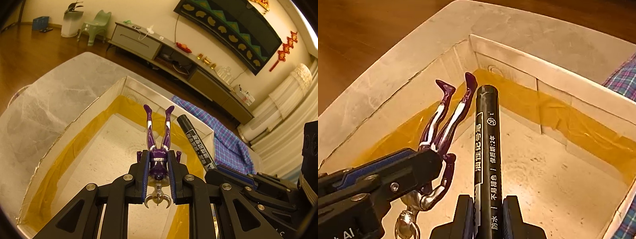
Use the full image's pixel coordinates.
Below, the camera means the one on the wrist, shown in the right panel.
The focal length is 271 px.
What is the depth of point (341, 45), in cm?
160.8
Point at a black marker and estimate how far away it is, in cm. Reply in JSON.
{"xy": [487, 169], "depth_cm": 12.7}
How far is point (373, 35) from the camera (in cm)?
156.5
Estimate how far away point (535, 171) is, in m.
0.306
